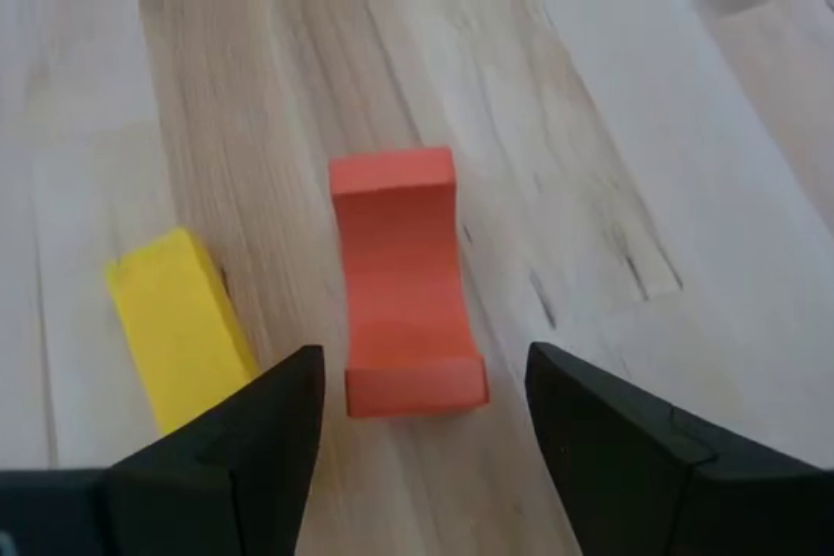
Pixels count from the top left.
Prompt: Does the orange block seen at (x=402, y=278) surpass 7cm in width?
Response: No

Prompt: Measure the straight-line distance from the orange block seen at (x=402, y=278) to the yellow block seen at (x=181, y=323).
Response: 5.7cm

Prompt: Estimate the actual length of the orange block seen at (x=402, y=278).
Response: 6.3cm

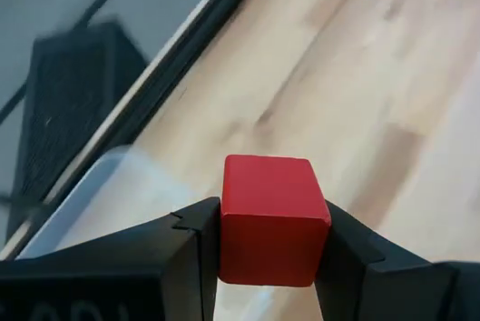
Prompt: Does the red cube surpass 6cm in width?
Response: No

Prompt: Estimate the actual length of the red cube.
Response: 4.3cm

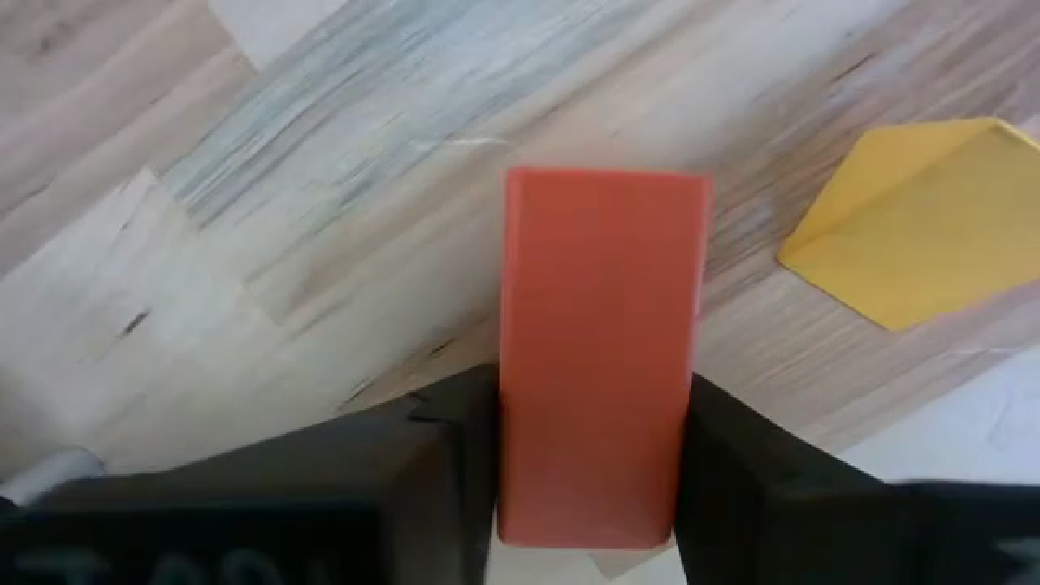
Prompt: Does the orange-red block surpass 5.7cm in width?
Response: No

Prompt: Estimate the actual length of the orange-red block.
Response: 6.4cm

